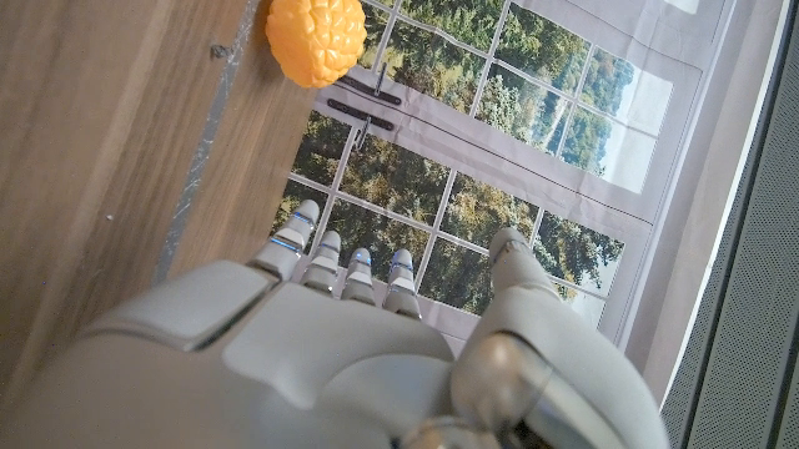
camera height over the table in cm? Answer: ~14.1 centimeters.
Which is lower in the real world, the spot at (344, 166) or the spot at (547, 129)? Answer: The spot at (344, 166).
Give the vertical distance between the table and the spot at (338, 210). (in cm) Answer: ~9.7 centimeters.
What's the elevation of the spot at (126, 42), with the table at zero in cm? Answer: ~0.0 centimeters.
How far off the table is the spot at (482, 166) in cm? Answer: ~32.8 centimeters.
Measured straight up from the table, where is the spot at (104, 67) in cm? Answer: ~0.0 centimeters.
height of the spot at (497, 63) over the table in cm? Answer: ~29.7 centimeters.
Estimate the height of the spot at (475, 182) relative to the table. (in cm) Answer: ~32.5 centimeters.
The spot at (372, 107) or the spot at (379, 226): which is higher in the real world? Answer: The spot at (379, 226).
